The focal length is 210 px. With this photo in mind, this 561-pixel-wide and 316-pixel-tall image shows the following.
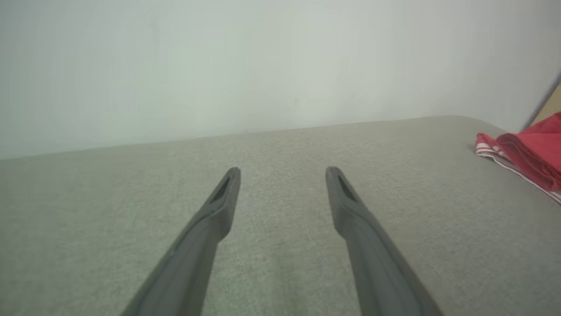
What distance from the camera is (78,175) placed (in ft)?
0.714

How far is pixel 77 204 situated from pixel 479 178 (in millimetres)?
444

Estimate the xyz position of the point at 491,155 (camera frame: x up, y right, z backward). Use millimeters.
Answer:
(17, 323, -310)

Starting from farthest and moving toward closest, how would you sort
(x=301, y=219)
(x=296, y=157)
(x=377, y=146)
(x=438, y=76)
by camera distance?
(x=438, y=76), (x=377, y=146), (x=296, y=157), (x=301, y=219)

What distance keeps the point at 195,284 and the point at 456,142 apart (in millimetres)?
443

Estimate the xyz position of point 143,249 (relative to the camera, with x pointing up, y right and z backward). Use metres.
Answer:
(-0.060, -0.099, -0.150)

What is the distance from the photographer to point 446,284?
14.8cm

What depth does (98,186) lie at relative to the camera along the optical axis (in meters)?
0.203

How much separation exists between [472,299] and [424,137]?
28.7cm

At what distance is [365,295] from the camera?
0.061 m

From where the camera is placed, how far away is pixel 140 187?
0.204 metres

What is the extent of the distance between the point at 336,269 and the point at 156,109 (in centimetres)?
42.5

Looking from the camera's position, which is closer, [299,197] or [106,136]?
[299,197]

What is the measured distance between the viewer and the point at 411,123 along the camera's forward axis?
1.391 feet

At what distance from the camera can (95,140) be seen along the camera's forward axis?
0.398m

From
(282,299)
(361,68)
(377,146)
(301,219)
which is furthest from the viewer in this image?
(361,68)

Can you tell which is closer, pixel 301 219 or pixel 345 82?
pixel 301 219

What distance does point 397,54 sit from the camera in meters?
0.524

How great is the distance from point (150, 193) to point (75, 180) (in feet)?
0.300

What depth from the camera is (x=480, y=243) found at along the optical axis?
178mm

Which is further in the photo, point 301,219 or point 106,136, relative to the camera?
point 106,136

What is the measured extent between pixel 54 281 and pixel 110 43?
1.206 feet

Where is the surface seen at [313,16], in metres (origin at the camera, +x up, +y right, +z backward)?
(0.299, 0.065, -0.414)
